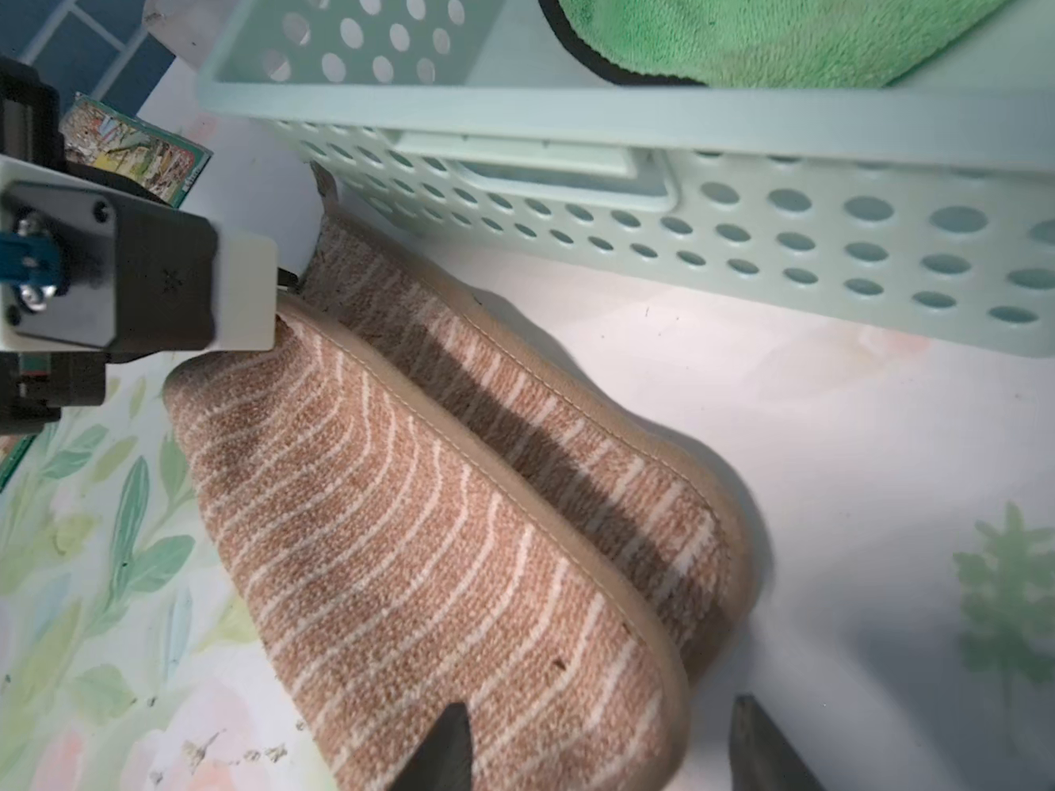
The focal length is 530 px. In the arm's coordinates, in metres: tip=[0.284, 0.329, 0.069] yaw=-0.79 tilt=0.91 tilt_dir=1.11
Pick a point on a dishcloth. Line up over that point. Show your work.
Dishcloth: pixel (428, 594)
Where the gripper would land: (647, 698)
Offset right in the image ≈ -0.072 m
Offset up in the image ≈ 0.024 m
Image right, in the arm's axes = (cos(yaw), sin(yaw)) = (cos(-0.79), sin(-0.79)) = (0.704, -0.710)
Image up, in the arm's axes = (-sin(yaw), cos(yaw)) = (0.710, 0.704)
Move = offset right · image right + offset up · image up = -0.072 · (0.704, -0.710) + 0.024 · (0.710, 0.704) = (-0.034, 0.068) m
Goal = tip + move = (0.284, 0.329) + (-0.034, 0.068) = (0.250, 0.397) m
Length of the move = √((-0.034)² + 0.068²) = 0.076 m
Already lined up (within 0.02 m)? 0.076 ≥ 0.02, so no
